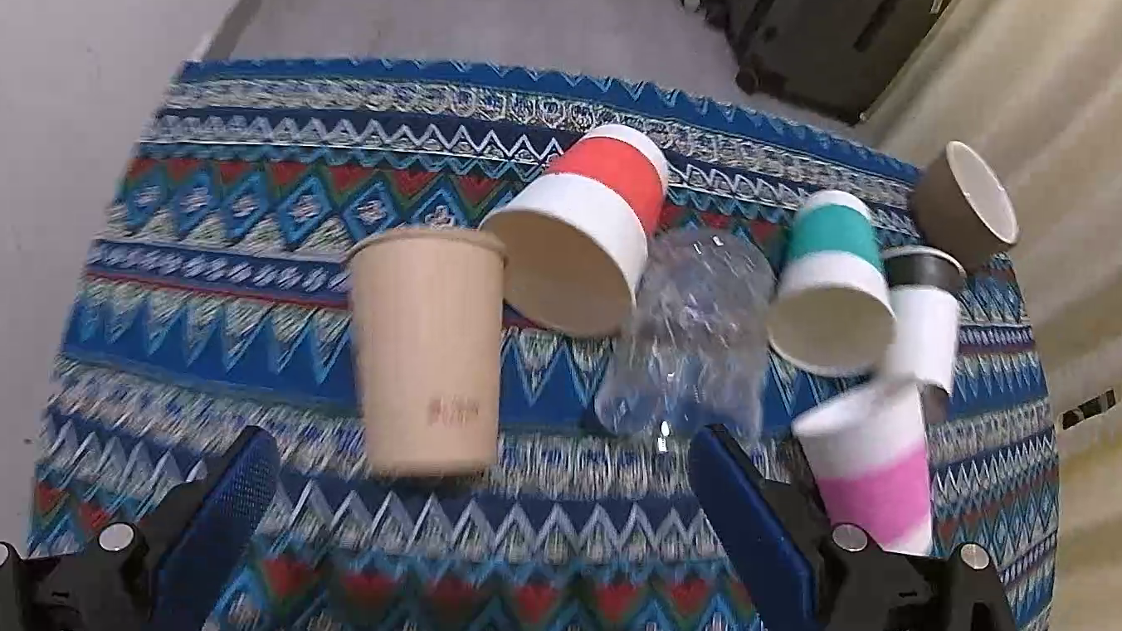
**Suppose a tracker confused the two and placed the teal-banded cup at 828,319 at the plain brown paper cup at 427,289's location. In the image, is its error toward the left or right?
(A) left
(B) right**
A

**A robot computes the horizontal offset from the plain brown paper cup at 427,289 to the teal-banded cup at 828,319 in image pixels, with x increasing rightward. Is that offset negative or positive?
(A) positive
(B) negative**
A

